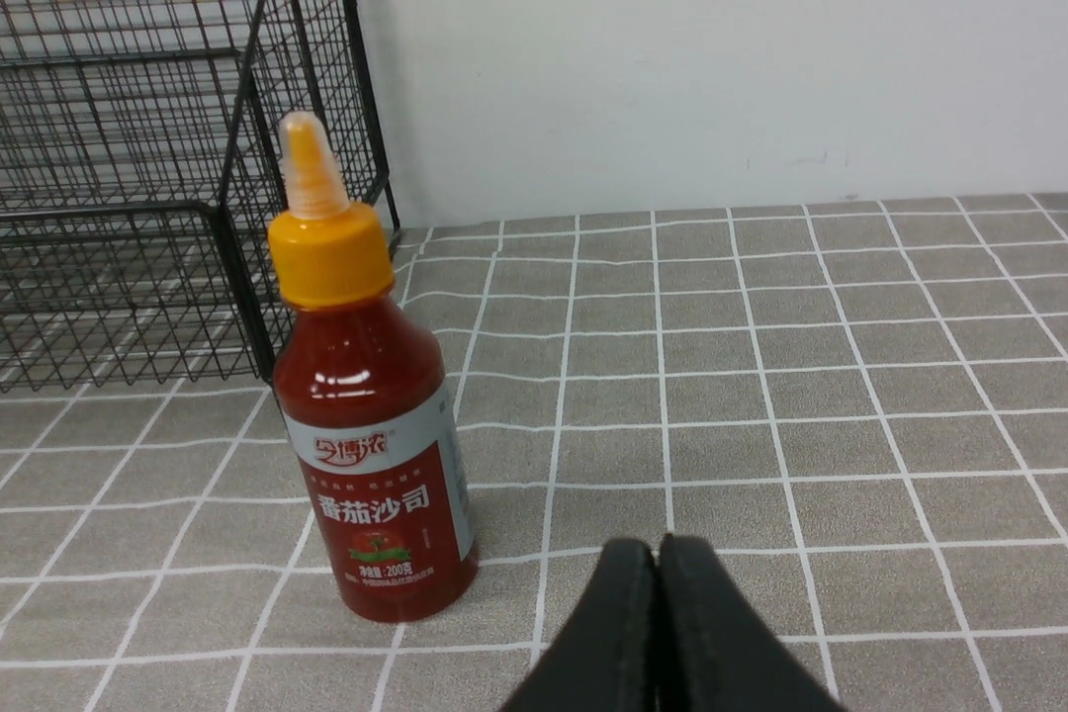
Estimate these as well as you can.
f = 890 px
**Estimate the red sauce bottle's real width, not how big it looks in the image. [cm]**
5.1 cm wide.

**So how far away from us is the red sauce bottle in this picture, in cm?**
It's about 27.3 cm away.

